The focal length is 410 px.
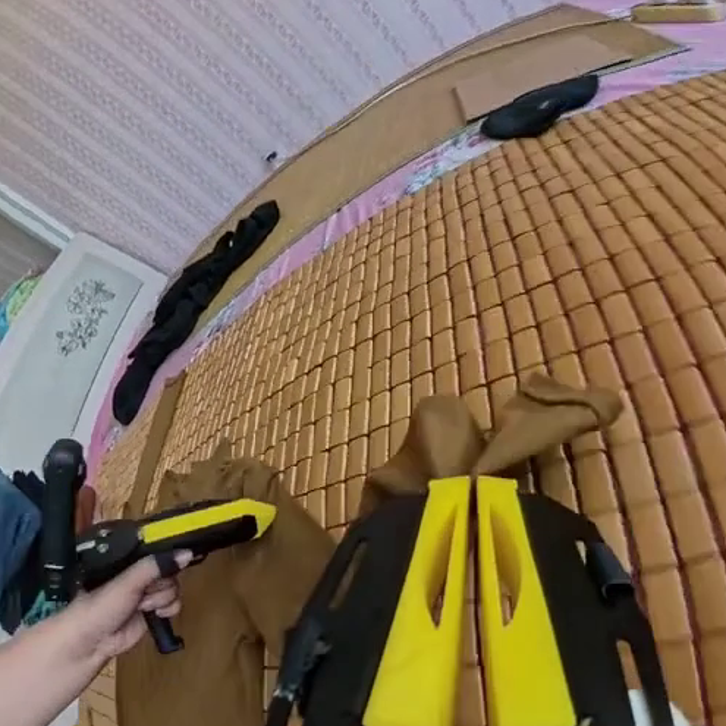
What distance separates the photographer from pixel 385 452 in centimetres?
34.1

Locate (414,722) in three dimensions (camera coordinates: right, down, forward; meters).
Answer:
(0.005, 0.054, 0.047)

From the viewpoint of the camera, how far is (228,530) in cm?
32.6

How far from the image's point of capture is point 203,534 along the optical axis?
0.307 meters

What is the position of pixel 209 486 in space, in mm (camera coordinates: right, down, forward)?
(-215, 155, 539)

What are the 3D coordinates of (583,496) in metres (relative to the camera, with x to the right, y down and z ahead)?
(0.126, 0.073, 0.206)

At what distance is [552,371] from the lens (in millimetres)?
276

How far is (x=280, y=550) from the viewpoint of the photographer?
0.348 m

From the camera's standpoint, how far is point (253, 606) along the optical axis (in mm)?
334

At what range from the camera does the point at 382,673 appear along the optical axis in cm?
5.6

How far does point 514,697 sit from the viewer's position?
47 millimetres

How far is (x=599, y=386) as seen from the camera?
0.240 m
